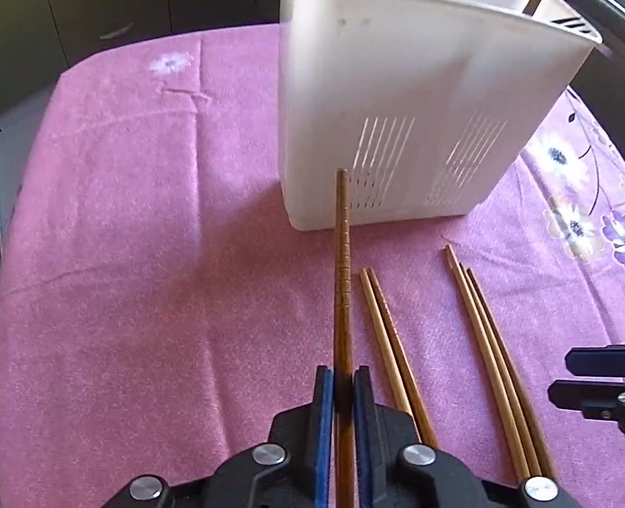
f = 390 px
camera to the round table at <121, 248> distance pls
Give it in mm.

Approximately 227 mm.

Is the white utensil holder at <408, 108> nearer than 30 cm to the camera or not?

Yep.

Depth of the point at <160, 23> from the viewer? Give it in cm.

Approximately 137.9 cm.

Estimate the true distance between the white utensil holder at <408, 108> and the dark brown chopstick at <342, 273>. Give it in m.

Approximately 0.079 m.

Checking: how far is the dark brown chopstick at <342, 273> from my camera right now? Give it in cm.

Approximately 13.8 cm.

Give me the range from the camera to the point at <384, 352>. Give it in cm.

Approximately 20.6 cm.

